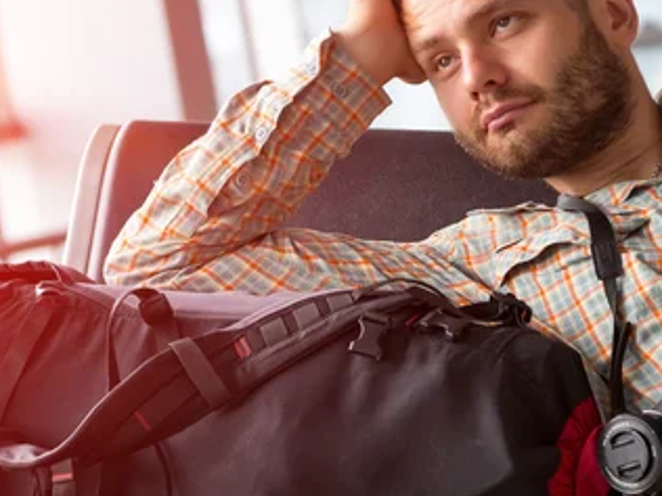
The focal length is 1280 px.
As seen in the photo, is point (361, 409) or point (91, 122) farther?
point (91, 122)

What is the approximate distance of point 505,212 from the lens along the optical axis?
143 cm

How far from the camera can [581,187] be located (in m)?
1.45

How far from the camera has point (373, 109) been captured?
1.49m

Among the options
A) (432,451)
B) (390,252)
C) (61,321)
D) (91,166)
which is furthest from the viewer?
(91,166)

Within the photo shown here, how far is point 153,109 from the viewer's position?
564 centimetres

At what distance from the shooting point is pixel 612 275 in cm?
124

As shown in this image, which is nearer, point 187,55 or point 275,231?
point 275,231

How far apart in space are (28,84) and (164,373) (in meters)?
5.42

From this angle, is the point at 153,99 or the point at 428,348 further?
the point at 153,99

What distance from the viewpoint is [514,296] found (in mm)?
1264

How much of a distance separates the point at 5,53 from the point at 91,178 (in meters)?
4.88

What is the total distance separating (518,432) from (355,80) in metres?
0.58

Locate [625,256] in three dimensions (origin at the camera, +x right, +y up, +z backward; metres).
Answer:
(0.28, -0.01, -1.26)

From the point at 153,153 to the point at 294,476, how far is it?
0.78 metres

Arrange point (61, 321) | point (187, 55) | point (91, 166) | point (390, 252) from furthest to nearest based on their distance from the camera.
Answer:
point (187, 55) → point (91, 166) → point (390, 252) → point (61, 321)

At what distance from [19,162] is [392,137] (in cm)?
498

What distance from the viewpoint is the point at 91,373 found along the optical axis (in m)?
1.15

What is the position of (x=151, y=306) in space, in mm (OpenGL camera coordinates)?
(-162, -53, -1152)

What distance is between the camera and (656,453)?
1.03 meters

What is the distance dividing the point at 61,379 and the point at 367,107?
0.52 meters

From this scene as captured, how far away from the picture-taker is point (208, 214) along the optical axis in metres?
1.41

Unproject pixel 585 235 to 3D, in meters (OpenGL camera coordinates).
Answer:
(0.25, 0.01, -1.30)
